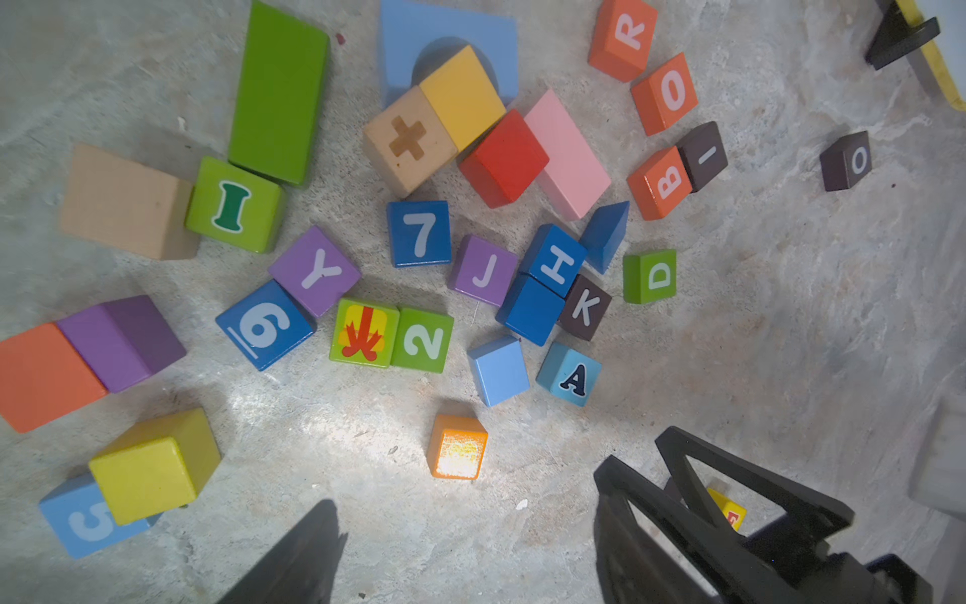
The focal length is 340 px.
- With the gripper at the image centre, which of its sides is more likely to bump the yellow block at (152, 470), right or left?
A. left
B. right
- A.
- When the yellow block at (152, 470) is dragged toward the photo's centre, which side of it leads, right or left?
A. right
B. left
- A.
